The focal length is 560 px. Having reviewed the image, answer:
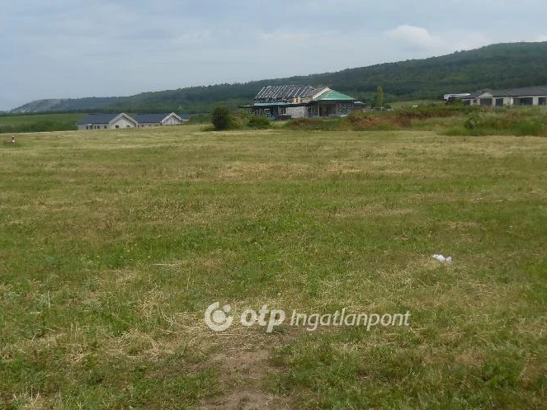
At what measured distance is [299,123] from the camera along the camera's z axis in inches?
1900

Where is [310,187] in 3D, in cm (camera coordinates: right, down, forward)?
(100, -46, 1504)

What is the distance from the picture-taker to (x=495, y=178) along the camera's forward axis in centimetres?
1548

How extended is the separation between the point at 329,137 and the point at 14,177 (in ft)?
68.2

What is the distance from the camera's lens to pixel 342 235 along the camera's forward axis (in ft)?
31.5

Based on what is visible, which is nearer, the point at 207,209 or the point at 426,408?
the point at 426,408

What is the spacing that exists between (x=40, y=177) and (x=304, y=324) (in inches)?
603

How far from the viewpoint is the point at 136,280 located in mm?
7496

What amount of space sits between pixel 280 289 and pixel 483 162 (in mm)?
14502

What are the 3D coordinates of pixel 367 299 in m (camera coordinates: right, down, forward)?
(1.09, 1.08, 6.43)

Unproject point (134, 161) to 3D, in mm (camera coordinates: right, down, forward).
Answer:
(-5600, -1771, 23316)

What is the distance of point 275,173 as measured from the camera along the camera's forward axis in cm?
1831

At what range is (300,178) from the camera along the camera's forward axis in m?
17.0

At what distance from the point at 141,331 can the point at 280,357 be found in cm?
156

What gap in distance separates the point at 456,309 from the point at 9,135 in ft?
150

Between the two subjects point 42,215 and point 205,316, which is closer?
point 205,316

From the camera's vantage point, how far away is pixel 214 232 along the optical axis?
33.3 feet

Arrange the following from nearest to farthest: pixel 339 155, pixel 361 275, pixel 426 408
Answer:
1. pixel 426 408
2. pixel 361 275
3. pixel 339 155

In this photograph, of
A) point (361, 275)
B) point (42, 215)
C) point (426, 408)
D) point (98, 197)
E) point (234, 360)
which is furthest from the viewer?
point (98, 197)

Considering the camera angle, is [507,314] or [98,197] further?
[98,197]

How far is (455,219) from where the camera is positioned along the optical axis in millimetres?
10524

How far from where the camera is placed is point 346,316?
601 centimetres

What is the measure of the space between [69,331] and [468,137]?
2983 centimetres
